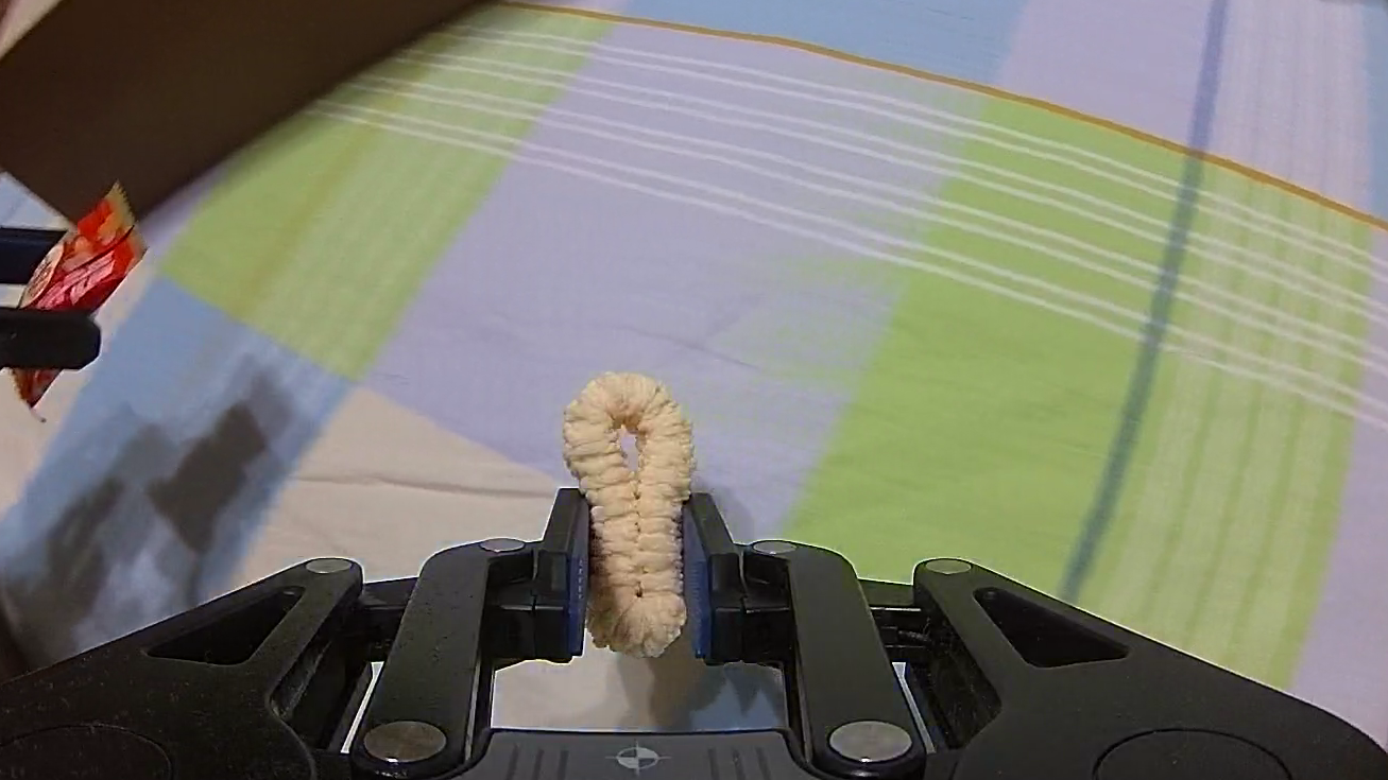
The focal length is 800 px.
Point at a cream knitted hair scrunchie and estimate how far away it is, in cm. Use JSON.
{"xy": [635, 616], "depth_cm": 12.8}
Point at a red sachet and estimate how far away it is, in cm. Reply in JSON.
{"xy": [98, 252], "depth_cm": 18.5}
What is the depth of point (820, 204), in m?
0.237
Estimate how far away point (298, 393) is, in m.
0.259
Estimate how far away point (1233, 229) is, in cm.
19.3
